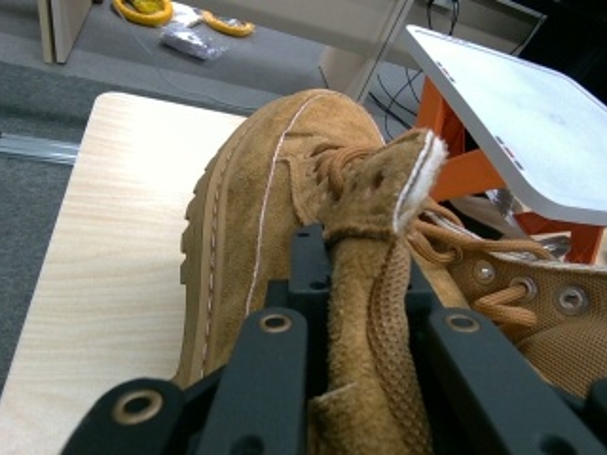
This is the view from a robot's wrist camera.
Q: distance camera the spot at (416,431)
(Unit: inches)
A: 2.7 inches.
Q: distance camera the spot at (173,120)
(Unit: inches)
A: 18.2 inches.
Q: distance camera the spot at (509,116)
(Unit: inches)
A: 12.8 inches.
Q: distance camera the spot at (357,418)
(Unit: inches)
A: 2.7 inches.
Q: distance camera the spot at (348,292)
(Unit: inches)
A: 3.2 inches.
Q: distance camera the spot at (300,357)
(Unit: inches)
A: 2.5 inches.
